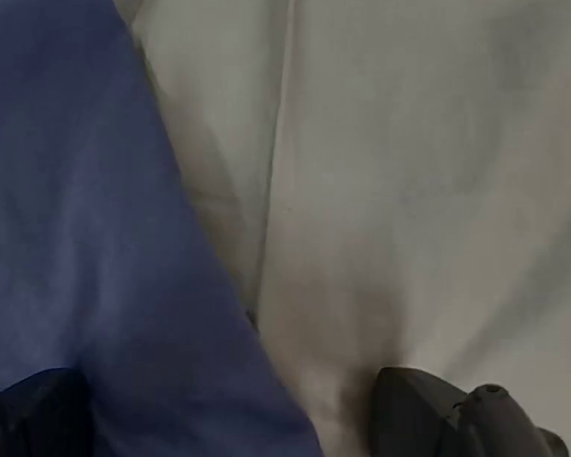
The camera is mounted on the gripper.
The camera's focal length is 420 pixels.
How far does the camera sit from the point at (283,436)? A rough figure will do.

10 cm.

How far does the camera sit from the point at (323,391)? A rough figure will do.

10 cm.

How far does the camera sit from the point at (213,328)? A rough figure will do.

9 cm.

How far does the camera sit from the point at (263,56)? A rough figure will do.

11 cm.

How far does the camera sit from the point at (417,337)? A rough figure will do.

10 cm.

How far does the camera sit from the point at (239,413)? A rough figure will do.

9 cm.

